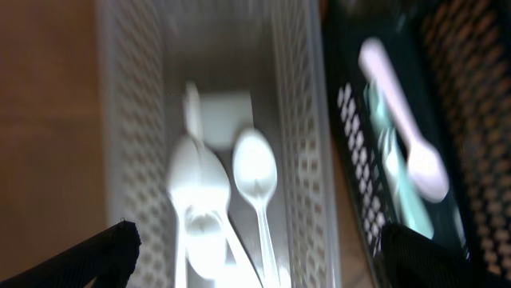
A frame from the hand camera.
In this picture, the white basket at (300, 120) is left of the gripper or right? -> right
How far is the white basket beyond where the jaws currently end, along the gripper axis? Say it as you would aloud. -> sixteen centimetres
